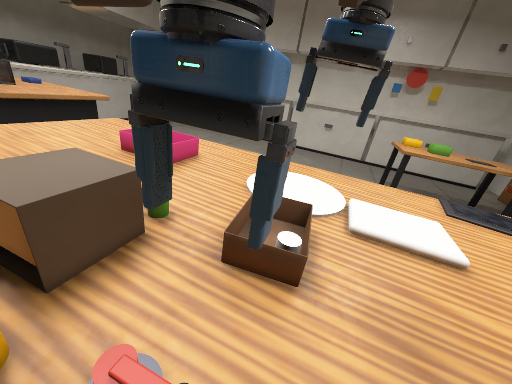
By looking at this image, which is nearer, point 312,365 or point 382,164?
point 312,365

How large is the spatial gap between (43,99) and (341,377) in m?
3.516

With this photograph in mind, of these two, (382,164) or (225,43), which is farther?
(382,164)

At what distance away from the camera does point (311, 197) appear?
0.919 m

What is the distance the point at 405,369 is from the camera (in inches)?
14.46

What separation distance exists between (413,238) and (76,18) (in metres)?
7.651

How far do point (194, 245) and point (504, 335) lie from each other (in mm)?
708

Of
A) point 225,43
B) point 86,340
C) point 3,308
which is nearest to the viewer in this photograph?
point 225,43

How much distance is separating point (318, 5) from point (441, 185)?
14.281ft

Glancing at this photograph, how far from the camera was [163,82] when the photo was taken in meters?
0.136

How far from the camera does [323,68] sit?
508.9cm

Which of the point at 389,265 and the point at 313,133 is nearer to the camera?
the point at 389,265

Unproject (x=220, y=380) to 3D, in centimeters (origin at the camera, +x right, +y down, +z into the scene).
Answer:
(-5.1, 27.2, 31.5)

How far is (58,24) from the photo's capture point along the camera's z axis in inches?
189.46

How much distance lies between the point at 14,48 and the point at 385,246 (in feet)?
19.137

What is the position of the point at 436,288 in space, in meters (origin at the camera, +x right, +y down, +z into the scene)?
(0.459, 0.246, 0.555)

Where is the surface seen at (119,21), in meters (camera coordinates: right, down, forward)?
(-3.327, -4.156, 5.318)

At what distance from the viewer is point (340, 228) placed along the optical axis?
75.1 centimetres

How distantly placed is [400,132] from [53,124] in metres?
5.456

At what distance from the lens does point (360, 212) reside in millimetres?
809

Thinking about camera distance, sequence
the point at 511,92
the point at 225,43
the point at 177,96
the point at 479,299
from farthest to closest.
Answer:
the point at 511,92 → the point at 479,299 → the point at 177,96 → the point at 225,43

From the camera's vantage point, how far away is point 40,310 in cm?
36.4

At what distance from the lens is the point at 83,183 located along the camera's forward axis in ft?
1.331
